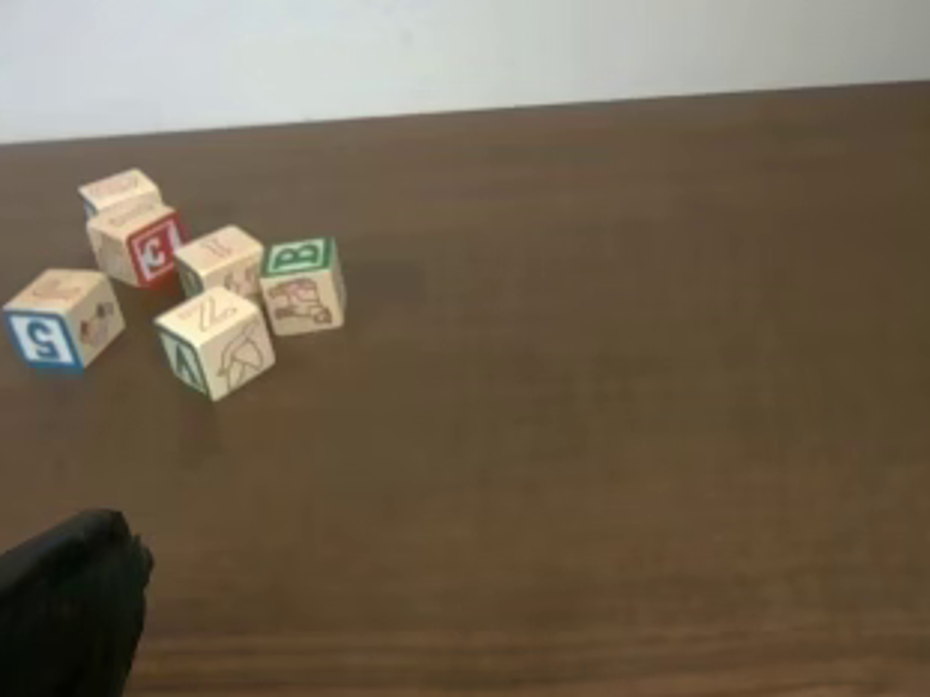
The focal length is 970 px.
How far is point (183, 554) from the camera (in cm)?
32.0
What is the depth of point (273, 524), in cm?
33.0
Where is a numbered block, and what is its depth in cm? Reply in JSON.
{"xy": [213, 336], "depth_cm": 38.0}
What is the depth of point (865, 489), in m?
0.331
